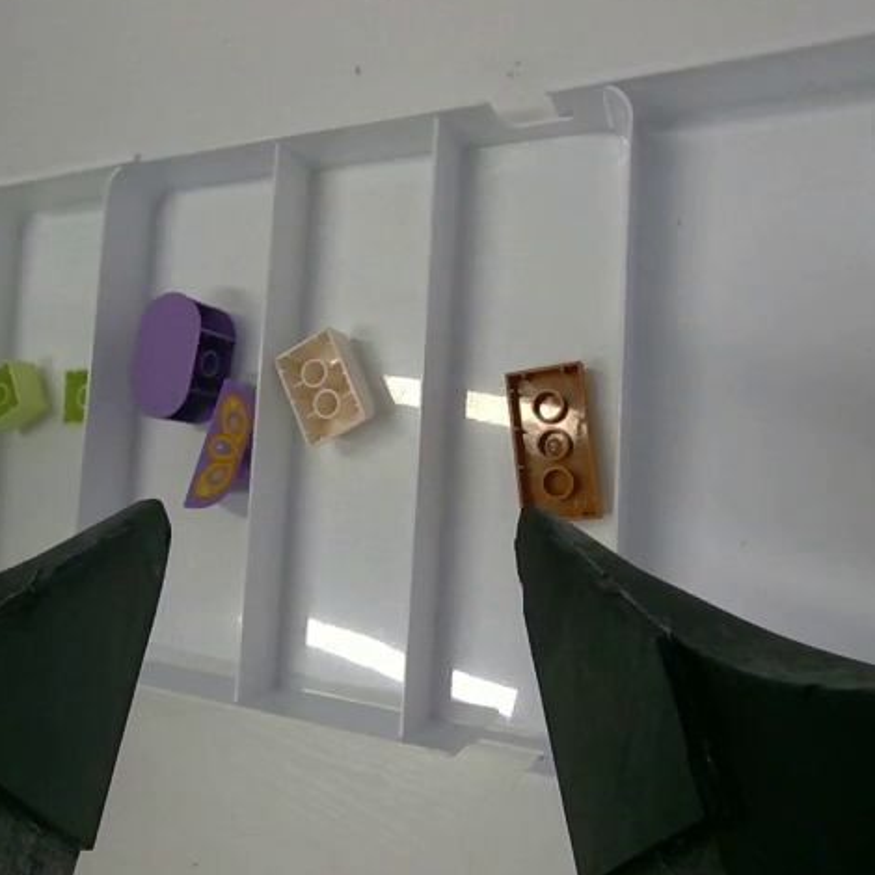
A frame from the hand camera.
Input: Which side of the lime green lego at (x=12, y=401) is the inner side, facing the purple round block at (x=187, y=336), in the image, right or left?
Output: Right.
Input: After mirroring the image horizontally, which of the two has the larger x coordinate, the lime green lego at (x=12, y=401) or the purple round block at (x=187, y=336)?
Output: The lime green lego.
